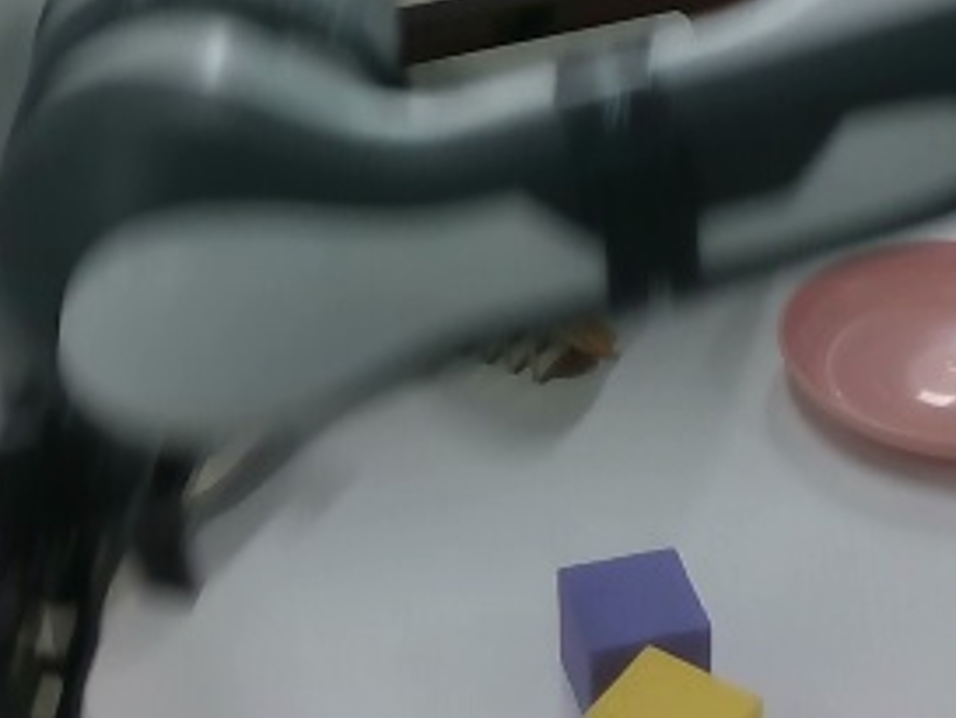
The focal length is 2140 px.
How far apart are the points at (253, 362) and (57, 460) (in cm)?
17.5
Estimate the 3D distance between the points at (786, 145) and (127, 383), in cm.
15.3
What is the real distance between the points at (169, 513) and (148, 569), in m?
0.052
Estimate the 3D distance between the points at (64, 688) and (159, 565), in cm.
9.9
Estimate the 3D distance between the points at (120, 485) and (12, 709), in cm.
7.4
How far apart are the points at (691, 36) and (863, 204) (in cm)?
5.5
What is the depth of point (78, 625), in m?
0.671
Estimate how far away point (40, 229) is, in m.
0.466
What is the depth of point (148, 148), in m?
0.454
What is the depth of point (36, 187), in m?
0.466
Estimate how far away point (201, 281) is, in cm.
45.5
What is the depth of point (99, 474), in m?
0.636
